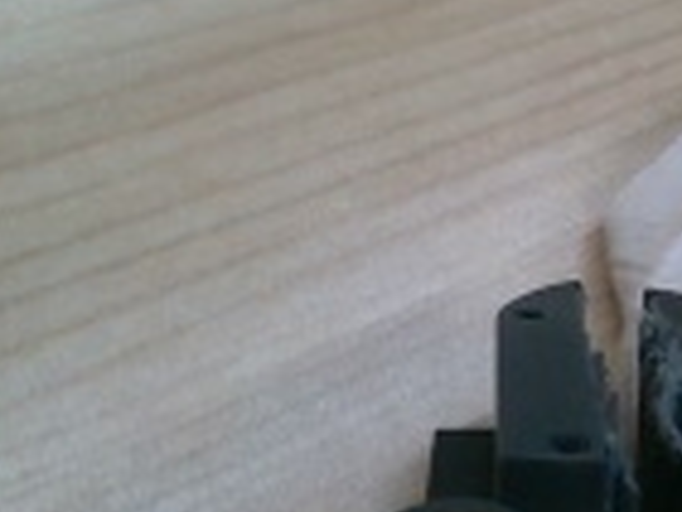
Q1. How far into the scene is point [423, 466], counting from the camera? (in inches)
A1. Estimated at 4.2in.

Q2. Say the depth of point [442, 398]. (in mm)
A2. The depth is 110mm.

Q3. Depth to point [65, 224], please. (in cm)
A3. That's 11.3cm.

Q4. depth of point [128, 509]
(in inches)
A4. About 3.9in.

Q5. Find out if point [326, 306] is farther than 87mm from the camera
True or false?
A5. true

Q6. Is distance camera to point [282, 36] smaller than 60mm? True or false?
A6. false

